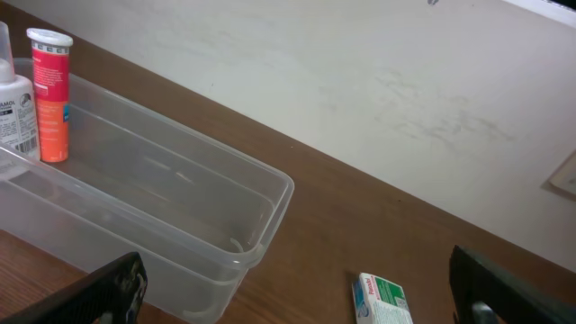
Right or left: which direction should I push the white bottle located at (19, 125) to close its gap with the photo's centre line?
right

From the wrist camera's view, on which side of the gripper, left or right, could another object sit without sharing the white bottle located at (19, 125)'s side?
right

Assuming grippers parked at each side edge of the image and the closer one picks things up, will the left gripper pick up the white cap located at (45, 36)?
yes

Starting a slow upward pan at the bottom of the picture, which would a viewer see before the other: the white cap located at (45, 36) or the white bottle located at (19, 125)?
the white bottle

